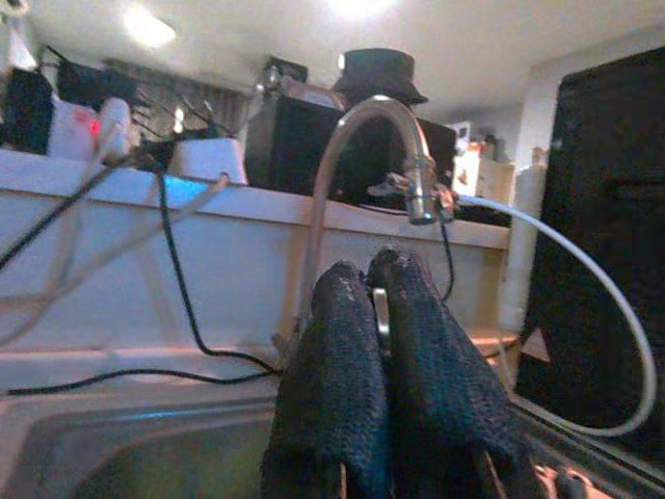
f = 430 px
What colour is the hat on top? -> The hat is black.
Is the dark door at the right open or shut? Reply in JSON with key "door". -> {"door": "shut"}
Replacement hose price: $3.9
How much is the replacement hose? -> $3.9
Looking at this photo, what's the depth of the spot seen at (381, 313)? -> 7.7 cm
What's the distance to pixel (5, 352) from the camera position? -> 41.2 cm
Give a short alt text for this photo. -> Gripper over a kitchen sink
